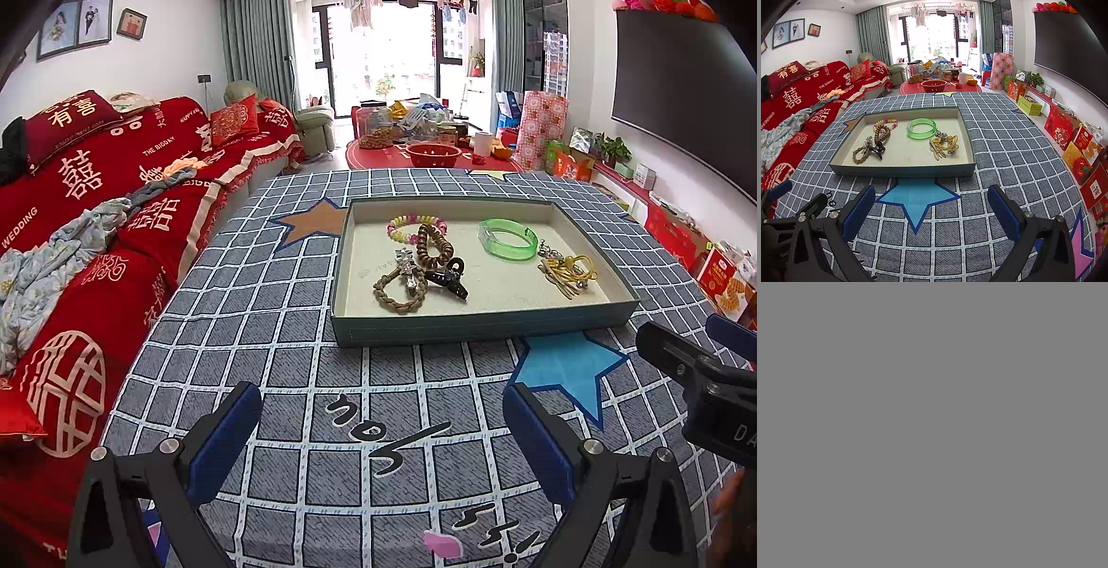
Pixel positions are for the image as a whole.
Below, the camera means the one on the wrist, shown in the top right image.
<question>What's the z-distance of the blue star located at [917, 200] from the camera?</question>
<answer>The camera is 199 mm from the blue star located at [917, 200].</answer>
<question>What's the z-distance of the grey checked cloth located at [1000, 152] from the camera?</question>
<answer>The camera is 260 mm from the grey checked cloth located at [1000, 152].</answer>
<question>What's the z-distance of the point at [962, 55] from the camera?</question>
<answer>The camera is 3773 mm from the point at [962, 55].</answer>
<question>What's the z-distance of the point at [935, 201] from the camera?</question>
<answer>The camera is 194 mm from the point at [935, 201].</answer>
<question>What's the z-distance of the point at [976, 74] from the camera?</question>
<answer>The camera is 3206 mm from the point at [976, 74].</answer>
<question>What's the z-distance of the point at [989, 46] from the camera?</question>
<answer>The camera is 2320 mm from the point at [989, 46].</answer>
